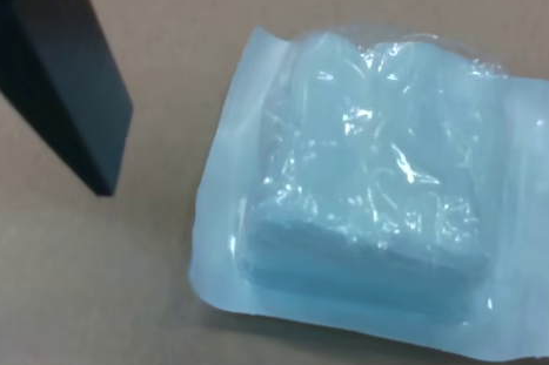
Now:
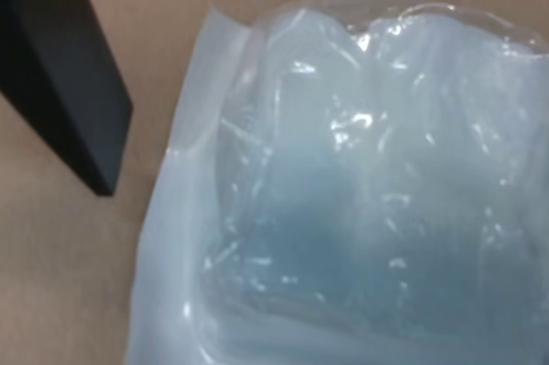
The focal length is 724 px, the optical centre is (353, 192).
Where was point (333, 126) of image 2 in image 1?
[344, 118]
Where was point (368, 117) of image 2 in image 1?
[369, 114]
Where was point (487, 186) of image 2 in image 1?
[449, 166]
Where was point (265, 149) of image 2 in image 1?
[295, 132]
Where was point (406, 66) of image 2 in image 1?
[398, 78]
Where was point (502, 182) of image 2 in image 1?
[460, 164]
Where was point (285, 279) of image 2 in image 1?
[304, 220]
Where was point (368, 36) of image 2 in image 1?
[373, 55]
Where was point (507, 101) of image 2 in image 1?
[469, 108]
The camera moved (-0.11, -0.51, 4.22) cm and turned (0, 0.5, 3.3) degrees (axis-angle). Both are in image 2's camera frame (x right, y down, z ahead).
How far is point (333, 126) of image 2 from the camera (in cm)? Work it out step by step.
Same point in image 1: (344, 118)
Lens distortion: small
Corrected for the turn = (344, 118) rotated by (0, -0.5, -3.3) degrees = (333, 119)
Parallax in y = 119 − 126 = -7 px, too small to triangulate
Depth ≈ 10.1 cm
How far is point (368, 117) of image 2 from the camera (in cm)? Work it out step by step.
Same point in image 1: (369, 114)
Lens distortion: small
Corrected for the turn = (369, 114) rotated by (0, -0.5, -3.3) degrees = (358, 113)
Parallax in x = 358 − 368 = -10 px
Pixels from centre = 358 − 353 = 5 px
Depth = (focal length × move right − pixels from centre × move ahead) / parallax = (724 × (-0.11) − 5 × 4.22) / (-10) = (-79.64 − 21.1) / (-10) = -100.74 / (-10) = 10.1 cm
